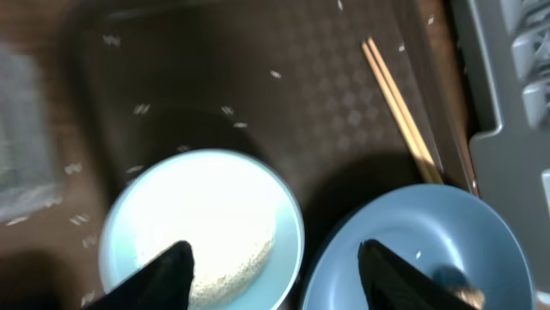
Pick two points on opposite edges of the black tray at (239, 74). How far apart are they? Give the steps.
Actual size ≈ 31.6 cm
Edge pixels: (87, 135), (454, 135)
Size in the image = 454 − 87 = 367 px
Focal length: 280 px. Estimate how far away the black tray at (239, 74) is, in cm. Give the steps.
Distance from the camera = focal length × actual size ÷ size in the image = 280 × 31.6 ÷ 367 = 24.1 cm
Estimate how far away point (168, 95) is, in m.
0.22
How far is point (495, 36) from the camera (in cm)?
23.2
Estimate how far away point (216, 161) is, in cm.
18.6
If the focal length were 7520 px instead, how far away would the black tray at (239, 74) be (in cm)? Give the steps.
Distance from the camera = focal length × actual size ÷ size in the image = 7520 × 31.6 ÷ 367 = 647.5 cm
